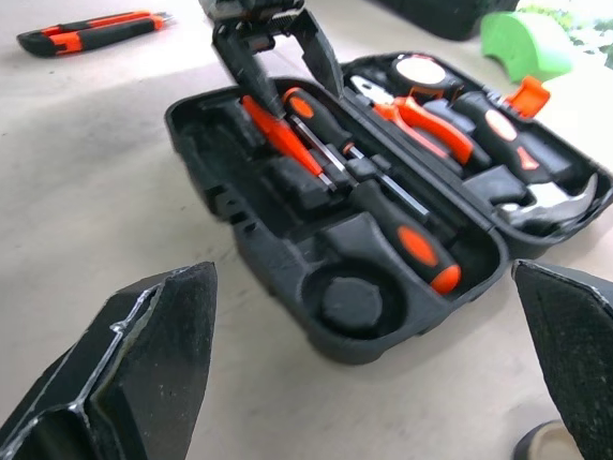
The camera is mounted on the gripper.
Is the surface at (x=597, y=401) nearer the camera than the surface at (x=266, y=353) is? yes
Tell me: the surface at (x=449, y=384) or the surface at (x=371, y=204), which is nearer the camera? the surface at (x=449, y=384)
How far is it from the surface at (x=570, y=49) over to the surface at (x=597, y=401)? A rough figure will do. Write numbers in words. forty-seven centimetres
